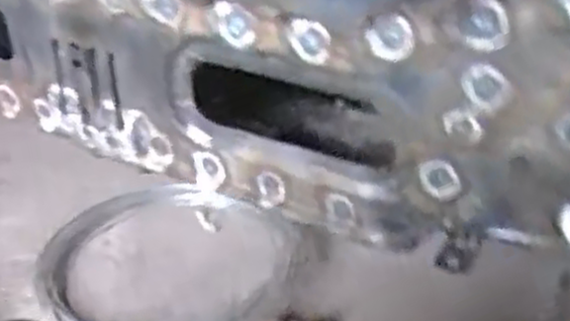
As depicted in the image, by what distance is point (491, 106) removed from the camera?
562 millimetres

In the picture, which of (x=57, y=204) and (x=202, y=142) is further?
(x=57, y=204)

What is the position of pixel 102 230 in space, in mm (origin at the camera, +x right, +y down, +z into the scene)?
(-287, 110, 1222)

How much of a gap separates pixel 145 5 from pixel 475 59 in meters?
0.283

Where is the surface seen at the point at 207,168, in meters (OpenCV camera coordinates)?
(-0.073, 0.008, 0.738)

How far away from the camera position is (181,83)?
70.8 cm

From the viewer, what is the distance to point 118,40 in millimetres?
718

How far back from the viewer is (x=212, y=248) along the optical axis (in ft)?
3.987

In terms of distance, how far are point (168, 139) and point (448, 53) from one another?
30.2 centimetres

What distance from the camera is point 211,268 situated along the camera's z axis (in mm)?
1189

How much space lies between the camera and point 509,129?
564mm

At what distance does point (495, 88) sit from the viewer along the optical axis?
0.555 meters

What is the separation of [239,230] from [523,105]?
0.735 m

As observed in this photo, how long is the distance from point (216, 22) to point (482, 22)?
221mm

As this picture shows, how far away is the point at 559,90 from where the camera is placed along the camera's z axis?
53.1 cm

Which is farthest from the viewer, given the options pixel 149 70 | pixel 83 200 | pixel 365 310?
pixel 83 200

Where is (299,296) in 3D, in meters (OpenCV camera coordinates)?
(0.020, 0.194, 1.109)

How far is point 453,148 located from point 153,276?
0.698 m

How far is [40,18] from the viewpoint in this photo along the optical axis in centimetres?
76.3

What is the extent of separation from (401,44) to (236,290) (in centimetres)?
66.8

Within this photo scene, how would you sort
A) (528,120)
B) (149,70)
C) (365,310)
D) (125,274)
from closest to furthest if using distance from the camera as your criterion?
1. (528,120)
2. (149,70)
3. (365,310)
4. (125,274)

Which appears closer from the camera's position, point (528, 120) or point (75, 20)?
point (528, 120)

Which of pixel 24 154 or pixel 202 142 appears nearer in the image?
pixel 202 142
